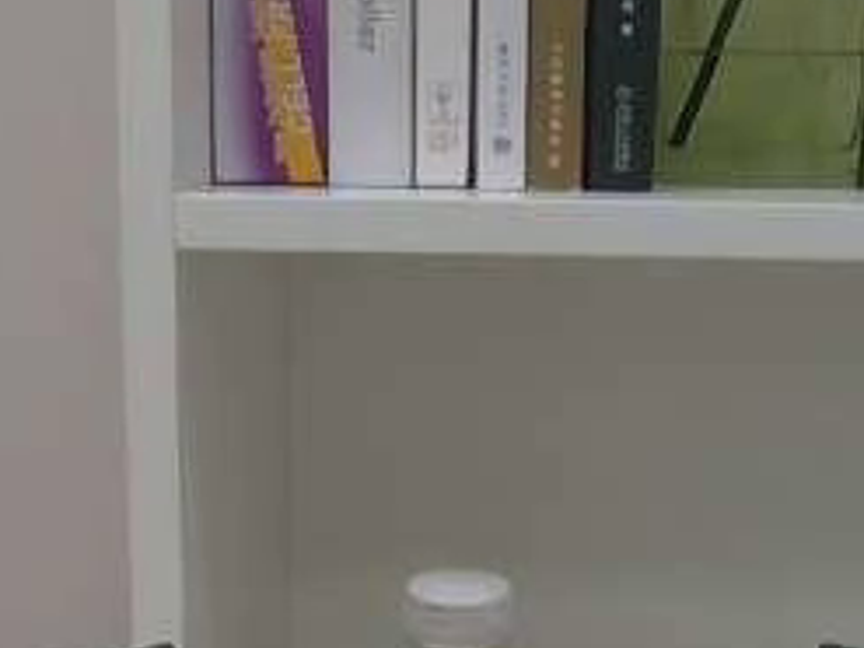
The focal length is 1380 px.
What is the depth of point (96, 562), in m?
0.731
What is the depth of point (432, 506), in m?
0.708
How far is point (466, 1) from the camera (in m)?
0.485
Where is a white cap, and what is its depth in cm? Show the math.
Position in the image: (459, 607)
Edge pixels: (407, 609), (512, 609)
Apparent span = 512 − 407 = 105 px
Physical span ≈ 3.8 cm
Distance = focal length × physical span ÷ apparent span = 1380 × 3.8 ÷ 105 = 49.9 cm
